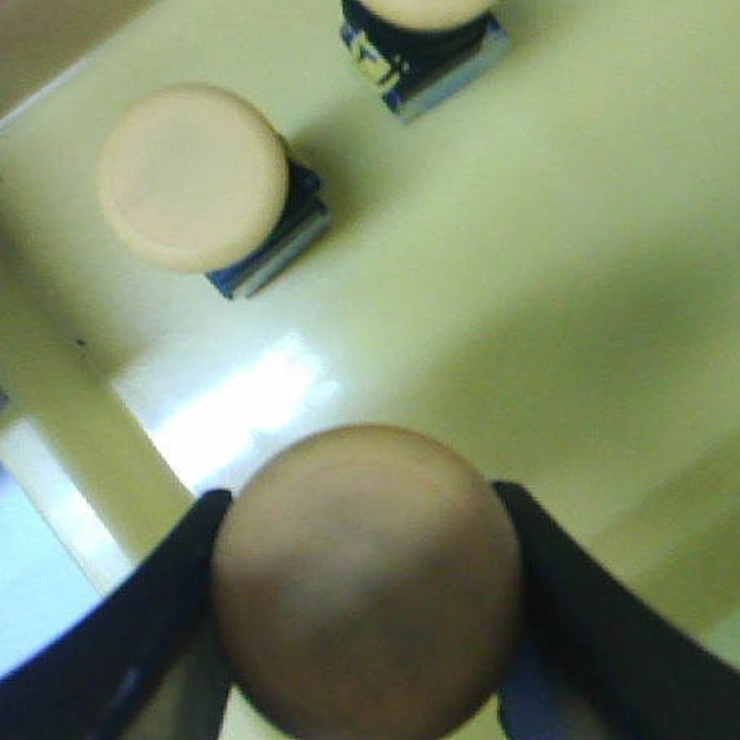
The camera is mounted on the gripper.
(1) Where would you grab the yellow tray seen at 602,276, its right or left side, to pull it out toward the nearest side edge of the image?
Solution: Right
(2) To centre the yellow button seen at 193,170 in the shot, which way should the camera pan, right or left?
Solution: Left
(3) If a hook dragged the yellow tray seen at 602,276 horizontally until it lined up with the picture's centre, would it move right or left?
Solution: Left
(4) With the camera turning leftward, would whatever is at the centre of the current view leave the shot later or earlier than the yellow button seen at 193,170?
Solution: Earlier
